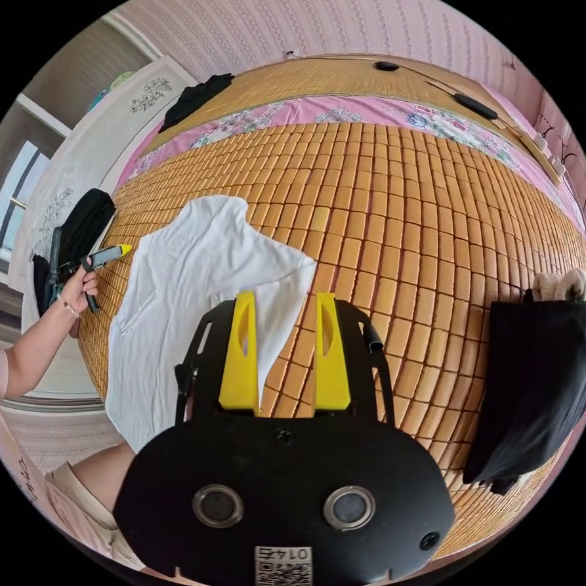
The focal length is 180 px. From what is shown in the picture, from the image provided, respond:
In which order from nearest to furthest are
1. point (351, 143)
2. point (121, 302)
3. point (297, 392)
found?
point (297, 392), point (351, 143), point (121, 302)

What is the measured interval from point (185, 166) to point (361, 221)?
21.50 inches

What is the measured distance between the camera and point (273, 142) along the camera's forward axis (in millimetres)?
318

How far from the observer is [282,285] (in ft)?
0.763

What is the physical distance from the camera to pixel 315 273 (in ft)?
0.748

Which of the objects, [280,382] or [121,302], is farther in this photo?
[121,302]

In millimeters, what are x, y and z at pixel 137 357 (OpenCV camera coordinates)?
(-333, 140, 295)

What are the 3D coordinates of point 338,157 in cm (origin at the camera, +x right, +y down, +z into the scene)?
(8.1, -23.5, 26.4)

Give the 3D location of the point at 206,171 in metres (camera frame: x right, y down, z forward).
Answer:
(-0.215, -0.304, 0.370)

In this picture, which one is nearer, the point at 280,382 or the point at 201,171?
the point at 280,382

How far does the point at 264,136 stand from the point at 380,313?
44.6 cm

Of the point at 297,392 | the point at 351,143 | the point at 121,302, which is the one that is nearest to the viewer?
the point at 297,392

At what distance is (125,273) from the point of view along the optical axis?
1.258ft

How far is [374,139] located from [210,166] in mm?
384

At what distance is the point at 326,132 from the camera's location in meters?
0.292

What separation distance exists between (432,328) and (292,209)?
0.808 feet

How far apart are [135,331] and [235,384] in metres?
0.415

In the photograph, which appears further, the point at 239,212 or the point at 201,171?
the point at 201,171

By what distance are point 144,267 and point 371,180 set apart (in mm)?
494

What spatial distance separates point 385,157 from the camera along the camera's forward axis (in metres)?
0.239

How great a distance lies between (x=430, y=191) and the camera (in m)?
0.206

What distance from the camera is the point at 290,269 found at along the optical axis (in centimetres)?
23.3

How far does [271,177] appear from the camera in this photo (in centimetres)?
29.1
